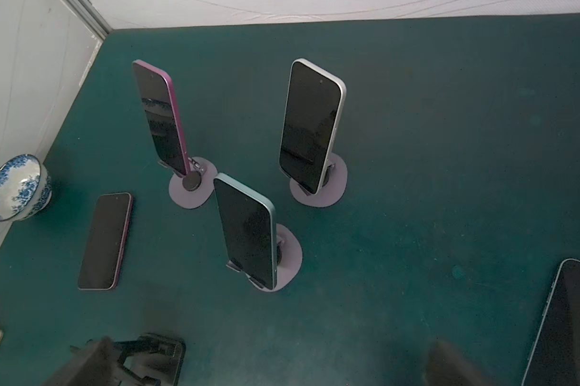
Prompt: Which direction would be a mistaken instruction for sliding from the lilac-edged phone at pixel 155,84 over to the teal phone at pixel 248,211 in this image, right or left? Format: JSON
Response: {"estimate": "left"}

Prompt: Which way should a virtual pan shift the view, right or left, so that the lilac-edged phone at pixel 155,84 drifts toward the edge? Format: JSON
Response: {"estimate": "right"}

